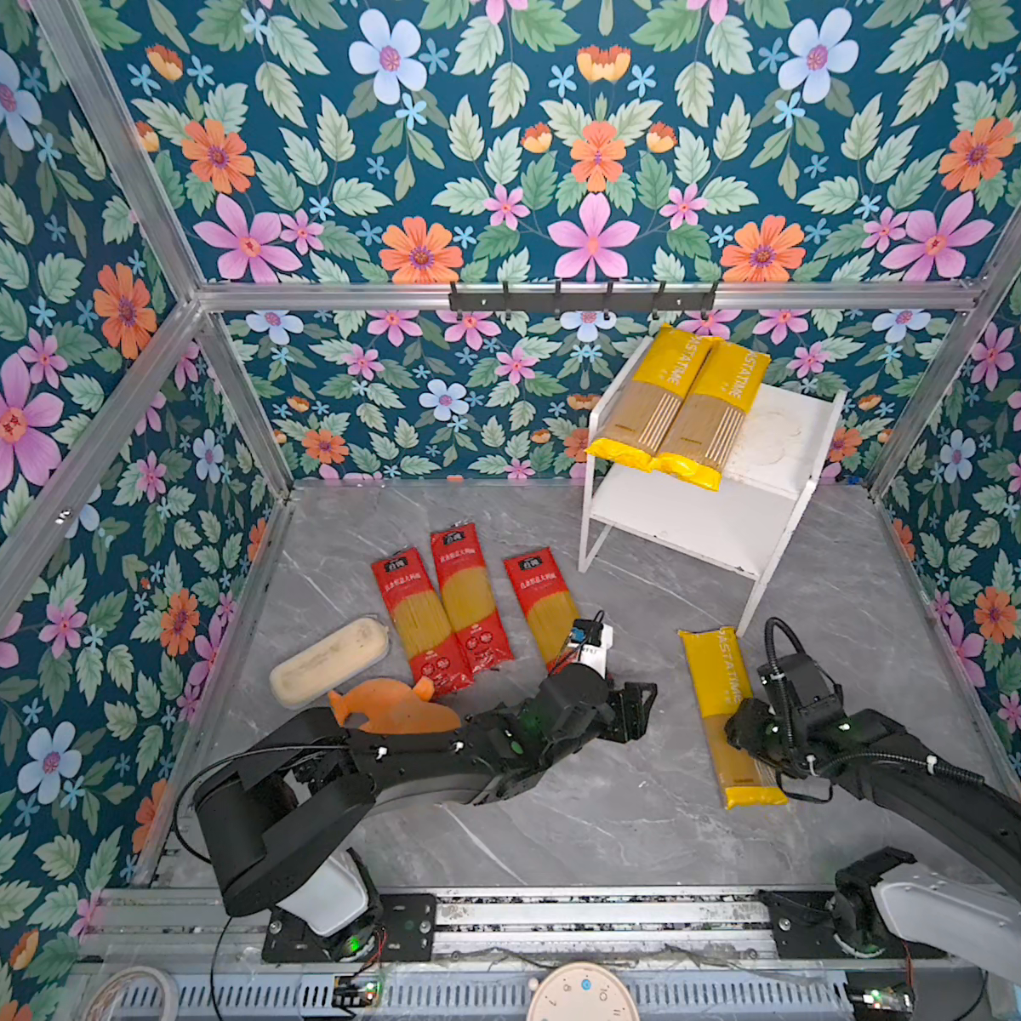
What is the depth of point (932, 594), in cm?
111.2
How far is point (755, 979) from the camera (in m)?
0.73
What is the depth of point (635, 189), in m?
0.84
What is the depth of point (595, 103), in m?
0.76
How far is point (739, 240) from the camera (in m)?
0.90
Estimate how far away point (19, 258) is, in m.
0.67
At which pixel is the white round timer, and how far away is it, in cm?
(583, 990), 69.5 cm
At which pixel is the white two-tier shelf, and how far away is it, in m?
(768, 485), 0.775 m
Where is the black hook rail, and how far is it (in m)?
(557, 302), 0.927 m
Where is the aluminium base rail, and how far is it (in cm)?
(488, 922), 77.1 cm
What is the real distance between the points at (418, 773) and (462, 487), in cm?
77.6
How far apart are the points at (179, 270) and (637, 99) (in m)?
0.68
